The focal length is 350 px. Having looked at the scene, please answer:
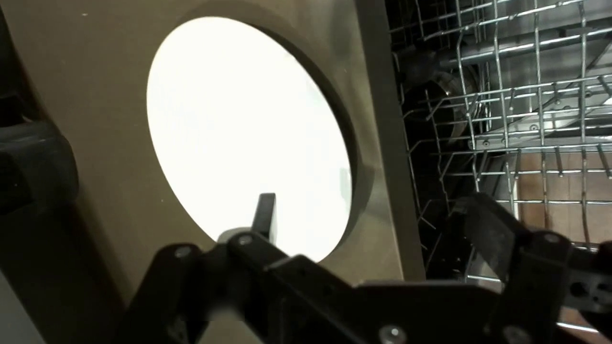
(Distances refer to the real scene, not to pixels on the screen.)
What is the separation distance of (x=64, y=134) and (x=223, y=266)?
0.475 meters

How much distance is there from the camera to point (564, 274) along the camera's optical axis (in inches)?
3.59

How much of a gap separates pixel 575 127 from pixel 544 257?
18.60 inches

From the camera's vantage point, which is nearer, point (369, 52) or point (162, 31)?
point (369, 52)

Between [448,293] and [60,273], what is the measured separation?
0.693m

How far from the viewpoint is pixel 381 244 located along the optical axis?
250mm

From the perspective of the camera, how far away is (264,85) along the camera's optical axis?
0.772 feet

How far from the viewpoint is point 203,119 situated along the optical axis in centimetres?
28.0

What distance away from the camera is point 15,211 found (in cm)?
45.6

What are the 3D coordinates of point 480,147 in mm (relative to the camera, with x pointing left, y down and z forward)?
(-266, -39, 544)

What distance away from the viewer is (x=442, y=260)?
1.589 ft

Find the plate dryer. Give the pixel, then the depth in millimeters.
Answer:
(541, 86), 430 millimeters

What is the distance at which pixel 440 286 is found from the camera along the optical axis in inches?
3.79

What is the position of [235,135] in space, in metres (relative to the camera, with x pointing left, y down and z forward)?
(0.056, -0.029, 0.270)

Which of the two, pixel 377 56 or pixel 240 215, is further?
pixel 240 215

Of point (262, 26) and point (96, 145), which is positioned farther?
point (96, 145)

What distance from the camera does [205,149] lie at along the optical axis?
0.294m

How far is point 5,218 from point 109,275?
189mm
